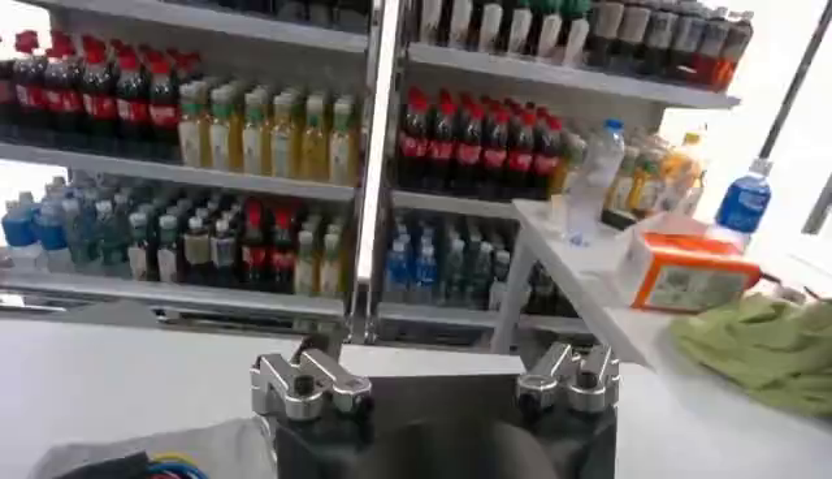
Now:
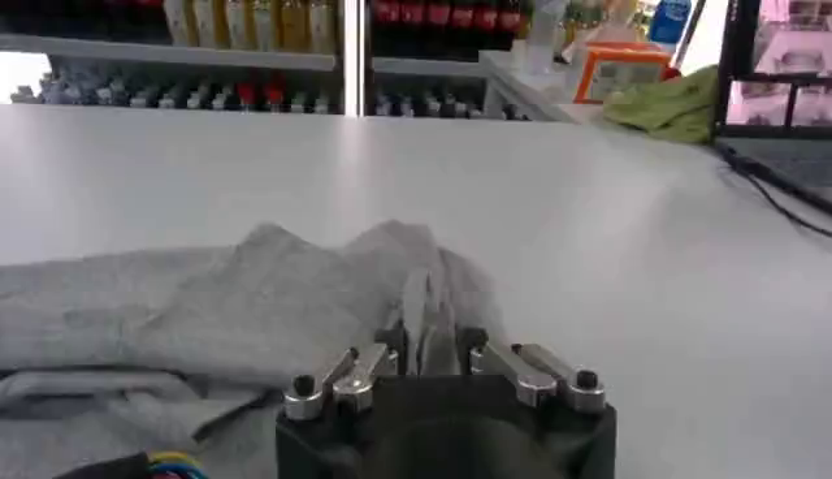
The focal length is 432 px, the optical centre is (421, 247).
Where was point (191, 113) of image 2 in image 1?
[114, 339]
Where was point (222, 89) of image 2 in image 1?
[231, 205]
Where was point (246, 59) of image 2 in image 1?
[257, 183]
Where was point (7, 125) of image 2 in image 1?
out of view
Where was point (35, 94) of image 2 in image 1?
[36, 199]
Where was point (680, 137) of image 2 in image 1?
[794, 406]
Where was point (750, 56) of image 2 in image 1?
out of view
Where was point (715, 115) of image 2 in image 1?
out of view
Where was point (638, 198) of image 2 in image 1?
out of view
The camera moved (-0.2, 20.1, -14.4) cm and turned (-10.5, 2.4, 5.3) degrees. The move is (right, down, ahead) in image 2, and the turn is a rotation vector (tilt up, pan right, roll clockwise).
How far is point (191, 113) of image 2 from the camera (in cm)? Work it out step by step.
In image 1: (114, 339)
Lens distortion: small
Corrected for the turn = (114, 339) rotated by (10.5, -2.4, -5.3) degrees = (101, 289)
Disparity in y = 289 − 113 = 176 px
Pixels from centre = 289 − 247 = 42 px
Depth = (focal length × move down − pixels from centre × move ahead) / disparity = (432 × 20.1 − 42 × (-14.4)) / 176 = (8683.2 − (-604.8)) / 176 = 9288 / 176 = 52.8 cm
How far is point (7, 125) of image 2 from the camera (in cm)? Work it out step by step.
In image 1: out of view, so can't triangulate
Depth ≈ 44.4 cm
